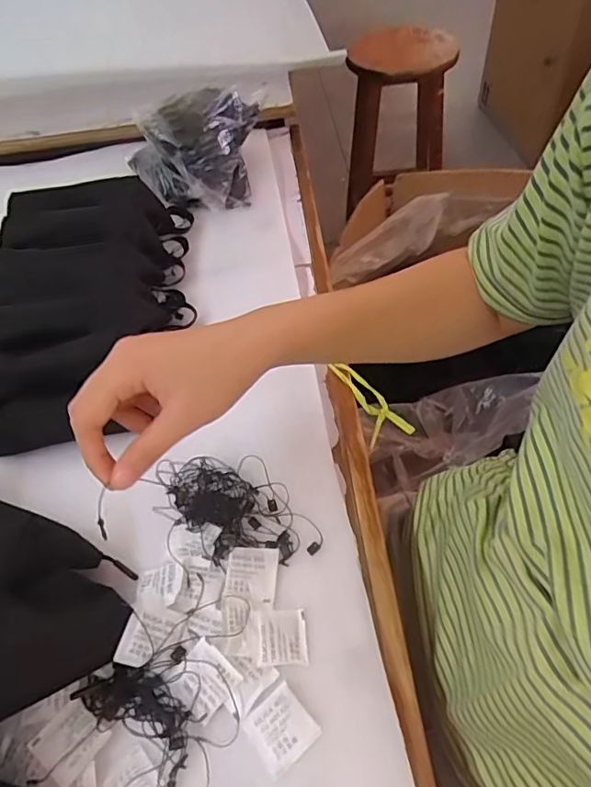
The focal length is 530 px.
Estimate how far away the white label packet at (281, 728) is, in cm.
35.0
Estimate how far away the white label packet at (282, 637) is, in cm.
38.5
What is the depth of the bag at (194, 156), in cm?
70.5
